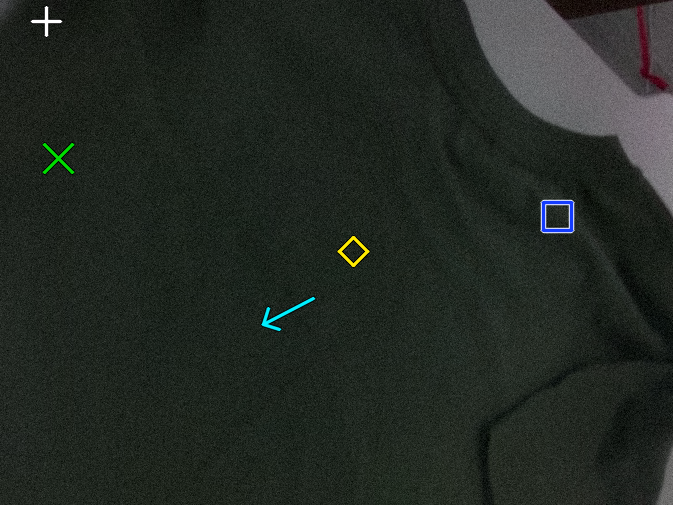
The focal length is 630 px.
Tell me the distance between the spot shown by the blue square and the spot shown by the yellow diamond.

15.5 centimeters

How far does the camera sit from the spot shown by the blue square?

About 37.4 centimeters.

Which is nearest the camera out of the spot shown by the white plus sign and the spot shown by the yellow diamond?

It's the spot shown by the white plus sign.

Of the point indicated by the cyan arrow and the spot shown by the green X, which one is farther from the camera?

I think the point indicated by the cyan arrow.

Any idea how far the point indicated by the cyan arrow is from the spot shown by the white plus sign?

About 12.9 centimeters apart.

